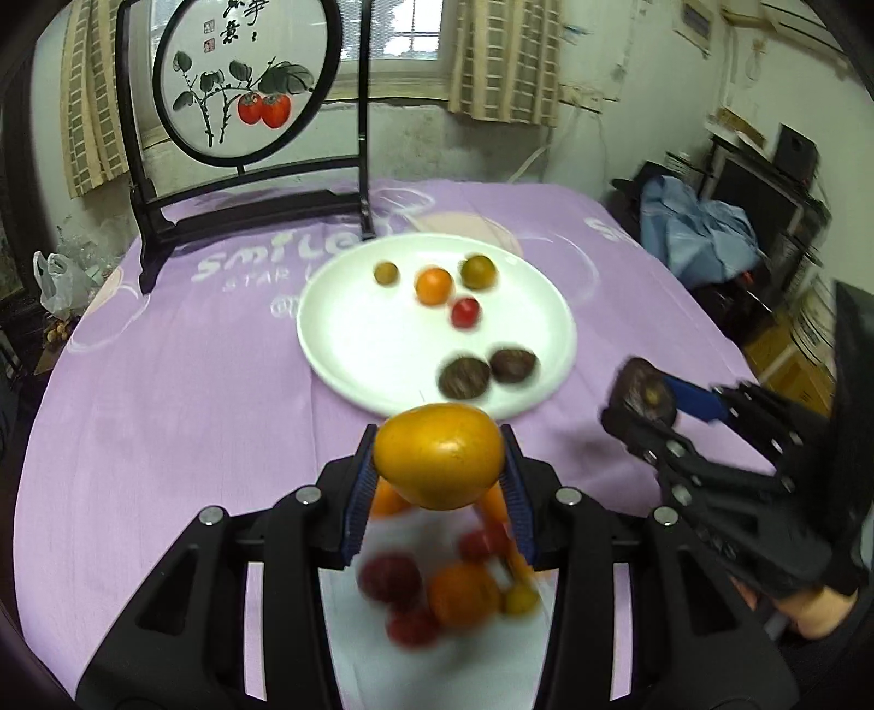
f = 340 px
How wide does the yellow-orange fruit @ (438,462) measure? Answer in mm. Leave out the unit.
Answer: 40
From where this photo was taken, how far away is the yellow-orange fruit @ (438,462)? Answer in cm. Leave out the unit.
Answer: 9.0
